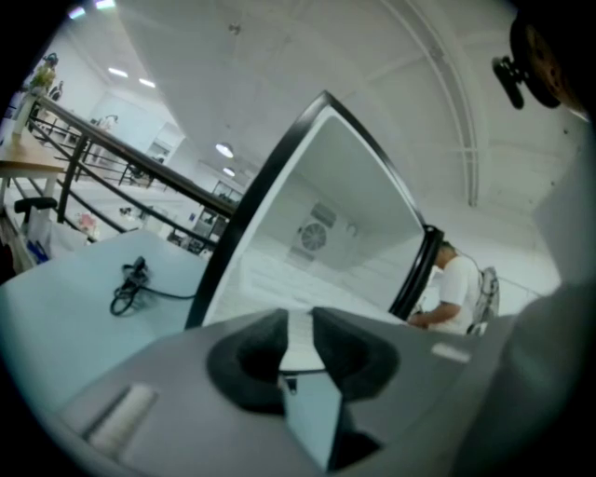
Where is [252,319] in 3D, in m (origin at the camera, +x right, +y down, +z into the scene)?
(-0.025, 0.042, 0.067)

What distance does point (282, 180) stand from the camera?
15.3 centimetres

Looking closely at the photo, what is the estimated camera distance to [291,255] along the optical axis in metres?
0.40

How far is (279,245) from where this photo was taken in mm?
382

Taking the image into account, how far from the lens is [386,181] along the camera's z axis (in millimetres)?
224

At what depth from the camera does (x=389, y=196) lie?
0.840ft

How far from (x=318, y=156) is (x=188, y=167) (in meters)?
5.46

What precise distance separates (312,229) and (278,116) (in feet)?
10.86

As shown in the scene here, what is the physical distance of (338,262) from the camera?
1.535 ft

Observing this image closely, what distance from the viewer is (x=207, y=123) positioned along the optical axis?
2.75m

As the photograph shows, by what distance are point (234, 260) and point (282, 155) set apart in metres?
0.13

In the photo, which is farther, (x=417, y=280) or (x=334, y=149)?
(x=417, y=280)

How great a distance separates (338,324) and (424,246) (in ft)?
1.28

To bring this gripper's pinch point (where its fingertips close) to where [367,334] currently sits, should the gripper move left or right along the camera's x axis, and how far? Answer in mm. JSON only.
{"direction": "right", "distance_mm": 23}

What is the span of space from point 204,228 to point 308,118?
4.38 m

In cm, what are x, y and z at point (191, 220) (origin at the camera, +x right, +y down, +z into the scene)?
(-317.6, -57.2, 350.6)

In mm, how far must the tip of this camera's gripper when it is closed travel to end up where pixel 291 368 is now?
234

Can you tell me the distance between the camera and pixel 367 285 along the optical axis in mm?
380

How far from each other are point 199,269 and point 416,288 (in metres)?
0.68

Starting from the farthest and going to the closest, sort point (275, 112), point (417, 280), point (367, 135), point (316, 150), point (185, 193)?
point (275, 112) → point (185, 193) → point (417, 280) → point (316, 150) → point (367, 135)

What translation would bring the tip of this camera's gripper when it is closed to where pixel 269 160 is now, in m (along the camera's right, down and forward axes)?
(-0.041, -0.142, 0.033)

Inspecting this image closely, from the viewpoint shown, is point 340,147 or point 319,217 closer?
point 340,147

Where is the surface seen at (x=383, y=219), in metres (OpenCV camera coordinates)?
(0.232, -0.057, 0.354)

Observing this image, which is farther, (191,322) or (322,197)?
(322,197)

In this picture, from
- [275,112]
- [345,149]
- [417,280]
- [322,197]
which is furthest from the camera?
[275,112]

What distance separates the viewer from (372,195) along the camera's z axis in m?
0.29

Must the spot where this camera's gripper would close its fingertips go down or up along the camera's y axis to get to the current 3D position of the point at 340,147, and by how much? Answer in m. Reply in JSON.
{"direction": "up", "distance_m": 0.210}
